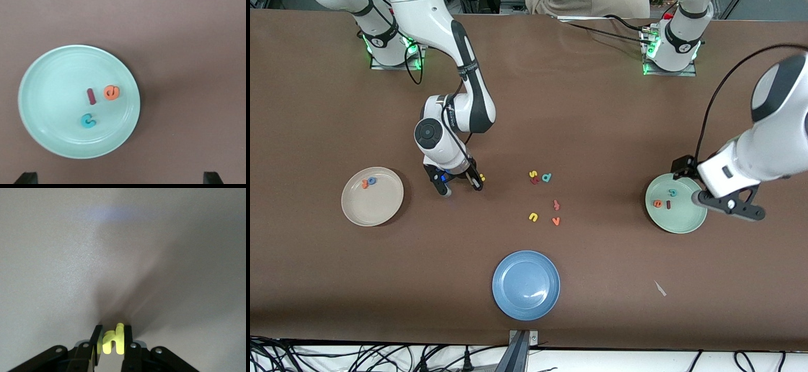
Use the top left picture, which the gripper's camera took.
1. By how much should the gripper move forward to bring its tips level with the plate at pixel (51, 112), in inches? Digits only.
12.1
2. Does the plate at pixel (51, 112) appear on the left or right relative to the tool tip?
left
